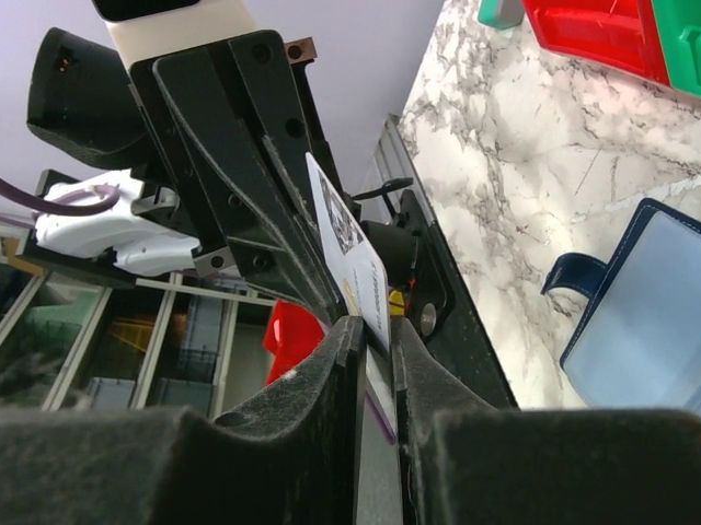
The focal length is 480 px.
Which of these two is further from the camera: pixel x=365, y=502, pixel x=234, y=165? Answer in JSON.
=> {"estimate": "pixel x=365, y=502"}
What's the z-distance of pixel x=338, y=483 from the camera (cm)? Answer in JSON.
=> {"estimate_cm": 8.4}
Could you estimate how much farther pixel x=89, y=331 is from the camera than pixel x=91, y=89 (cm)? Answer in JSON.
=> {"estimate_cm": 242.7}
